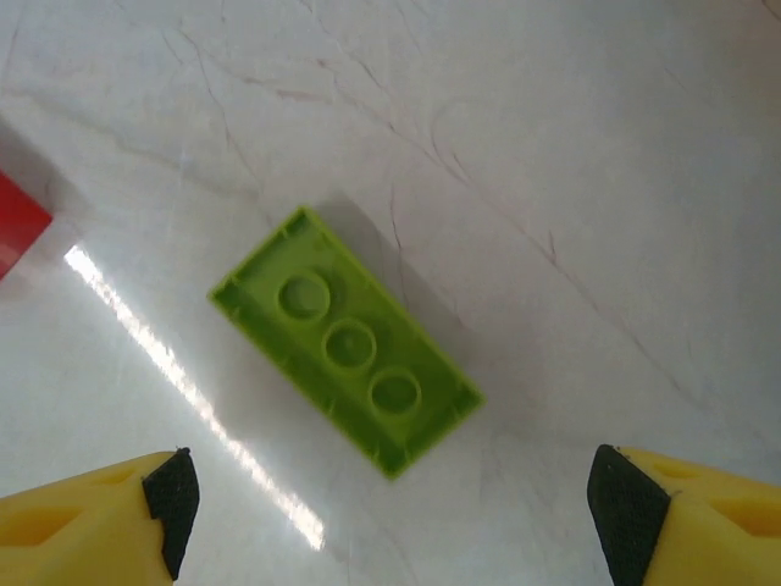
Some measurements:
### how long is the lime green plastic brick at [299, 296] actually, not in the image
2.5 in.

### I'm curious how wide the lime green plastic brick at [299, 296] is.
1.2 in.

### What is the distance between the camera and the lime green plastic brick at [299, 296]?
4.5 in.

